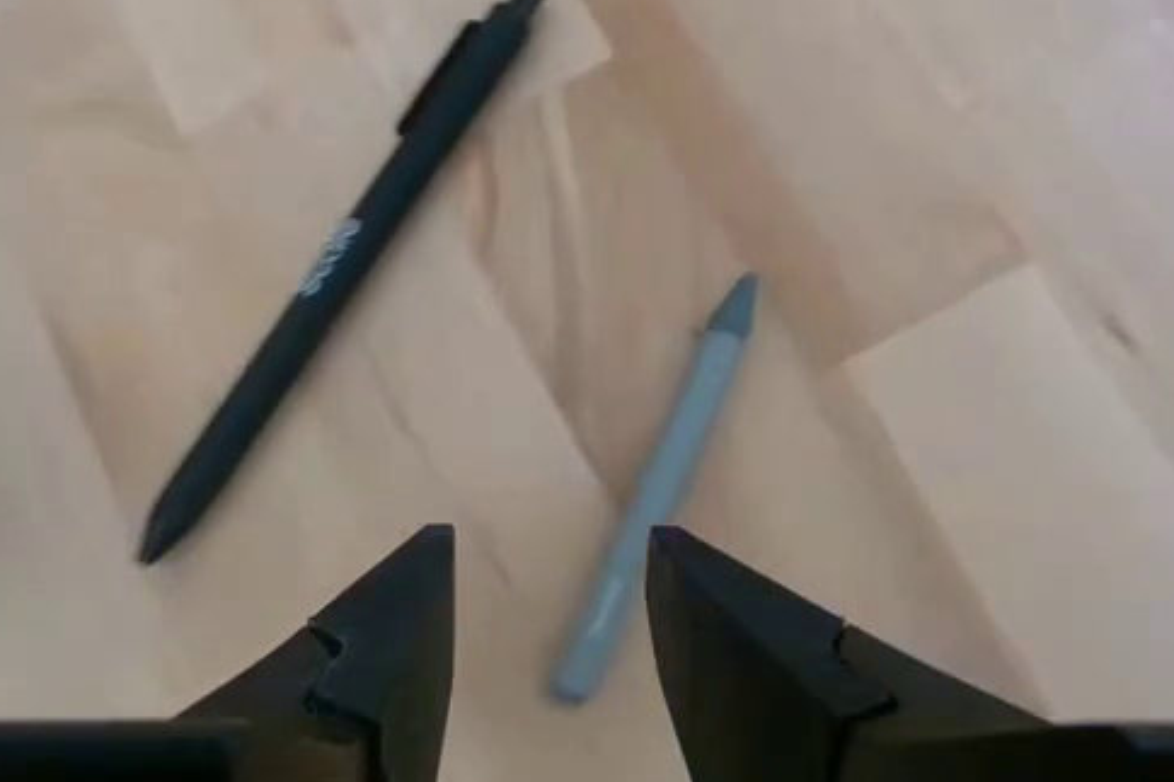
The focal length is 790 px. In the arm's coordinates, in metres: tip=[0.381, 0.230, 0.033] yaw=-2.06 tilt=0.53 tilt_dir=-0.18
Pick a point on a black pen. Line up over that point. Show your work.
Black pen: pixel (335, 272)
Where the gripper would land: (583, 550)
Offset right in the picture ≈ -0.049 m
Offset up in the picture ≈ 0.056 m
Picture right, in the arm's axes = (cos(yaw), sin(yaw)) = (cos(-2.06), sin(-2.06)) = (-0.470, -0.883)
Picture up, in the arm's axes = (-sin(yaw), cos(yaw)) = (0.883, -0.470)
Move = offset right × picture right + offset up × picture up = -0.049 × (-0.470, -0.883) + 0.056 × (0.883, -0.470) = (0.072, 0.017) m
Target = tip + move = (0.381, 0.230) + (0.072, 0.017) = (0.453, 0.247) m
Length of the move = √(0.072² + 0.017²) = 0.074 m
Already lined up (within 0.02 m)? 0.074 ≥ 0.02, so no
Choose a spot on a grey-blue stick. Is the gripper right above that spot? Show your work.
Grey-blue stick: pixel (659, 492)
Where the gripper would land: (583, 550)
Offset right in the picture ≈ 0.015 m
Offset up in the picture ≈ 0.010 m
Picture right, in the arm's axes = (cos(yaw), sin(yaw)) = (cos(-2.06), sin(-2.06)) = (-0.470, -0.883)
Picture up, in the arm's axes = (-sin(yaw), cos(yaw)) = (0.883, -0.470)
Move = offset right × picture right + offset up × picture up = 0.015 × (-0.470, -0.883) + 0.010 × (0.883, -0.470) = (0.002, -0.018) m
Target = tip + move = (0.381, 0.230) + (0.002, -0.018) = (0.383, 0.212) m
Length of the move = √(0.002² + (-0.018)²) = 0.018 m
Lined up (within 0.02 m)? 0.018 < 0.02, so yes
